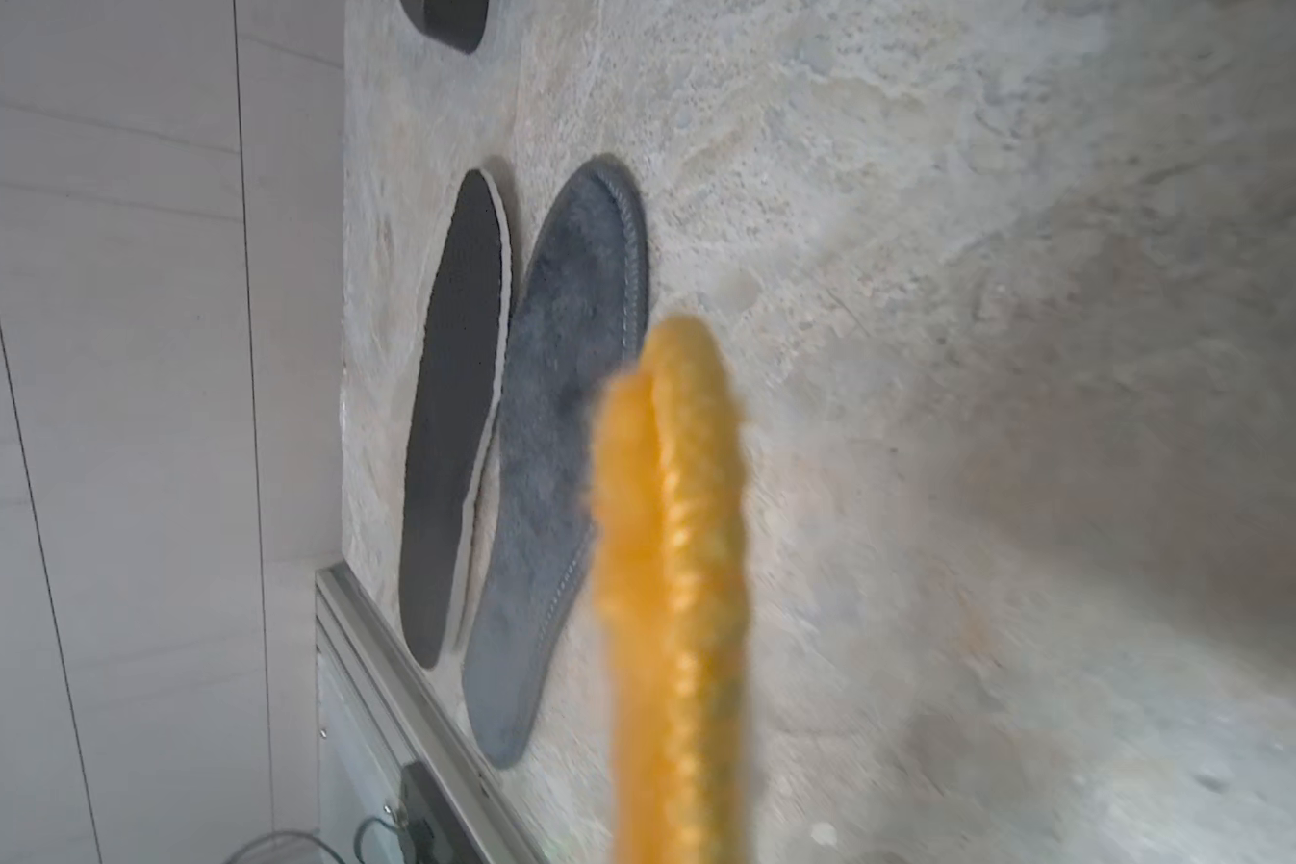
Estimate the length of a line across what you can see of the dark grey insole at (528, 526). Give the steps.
Real size ≈ 26.7 cm
Edge pixels: (476, 736), (618, 166)
Apparent size = √((618 − 476)² + (736 − 166)²) = 587 px
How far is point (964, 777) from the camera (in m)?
0.154
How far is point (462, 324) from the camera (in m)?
0.300
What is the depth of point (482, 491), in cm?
32.5
